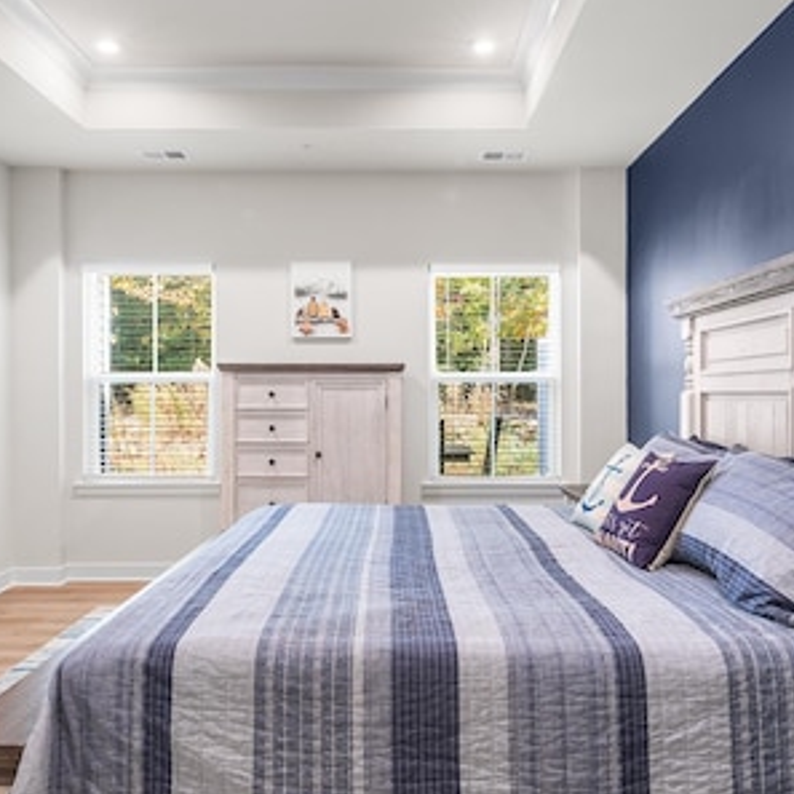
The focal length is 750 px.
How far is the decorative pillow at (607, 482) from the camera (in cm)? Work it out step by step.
Edges: (630, 443), (581, 526)
Real size: about 34.3 cm
Apparent size = sqrt((630 - 581)^2 + (526 - 443)^2) = 96 px
Depth = focal length * real size / apparent size = 750 * 34.3 / 96 = 268.0 cm
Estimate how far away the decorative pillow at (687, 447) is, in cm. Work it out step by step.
Edges: (646, 442), (729, 452)
Real size: about 30.5 cm
Apparent size = sqrt((729 - 646)^2 + (452 - 442)^2) = 84 px
Depth = focal length * real size / apparent size = 750 * 30.5 / 84 = 272.3 cm
